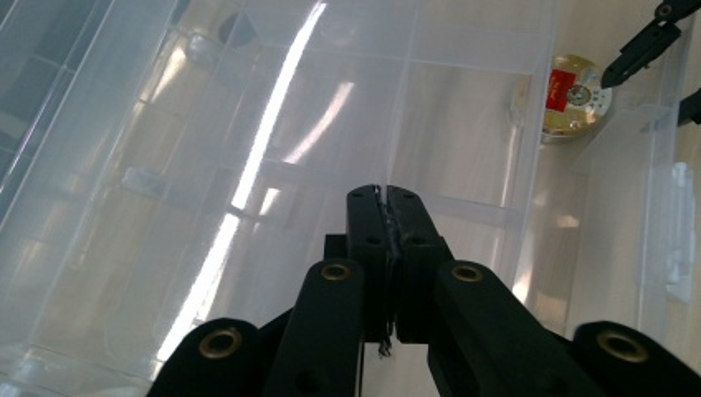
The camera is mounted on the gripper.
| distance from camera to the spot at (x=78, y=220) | 34.2 cm |
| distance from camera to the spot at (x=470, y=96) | 33.1 cm |
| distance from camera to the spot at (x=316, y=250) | 29.6 cm |
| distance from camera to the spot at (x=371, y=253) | 8.3 cm |
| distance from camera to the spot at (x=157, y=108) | 36.3 cm |
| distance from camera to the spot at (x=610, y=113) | 27.6 cm |
